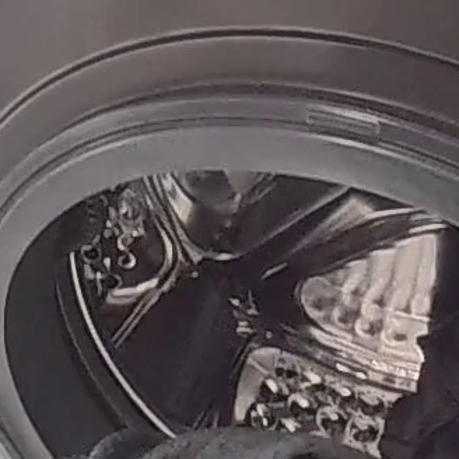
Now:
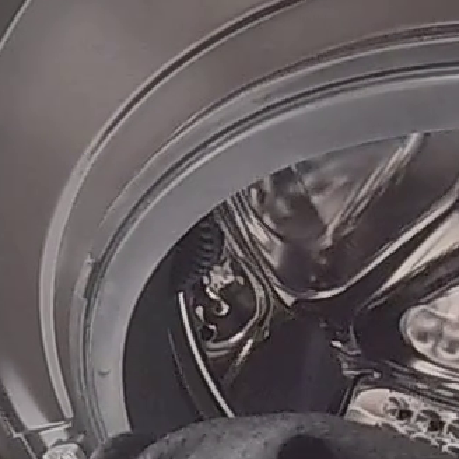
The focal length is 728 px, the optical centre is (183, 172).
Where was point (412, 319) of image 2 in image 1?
[308, 288]
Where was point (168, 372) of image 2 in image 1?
[51, 325]
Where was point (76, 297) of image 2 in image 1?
out of view
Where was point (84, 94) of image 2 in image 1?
out of view
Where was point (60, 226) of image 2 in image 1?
out of view
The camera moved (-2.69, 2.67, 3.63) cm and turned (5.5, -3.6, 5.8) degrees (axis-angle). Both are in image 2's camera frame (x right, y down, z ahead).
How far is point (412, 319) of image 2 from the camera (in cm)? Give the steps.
In image 1: (308, 288)
Lens distortion: too large to triangulate
Estimated depth ≈ 55.9 cm
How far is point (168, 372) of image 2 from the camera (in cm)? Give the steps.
In image 1: (51, 325)
Lens distortion: small
Without the rotation = (51, 325) rotated by (-5.5, 3.6, -5.8) degrees = (115, 409)
Shift in x = 115 − 168 = -53 px
Pixels from centre = 115 − 183 = -68 px
Depth = (focal length × move right − pixels from centre × move ahead) / shift = (728 × (-2.69) − (-68) × 3.63) / (-53) = (-1958.32 − (-246.84)) / (-53) = -1711.48 / (-53) = 32.3 cm
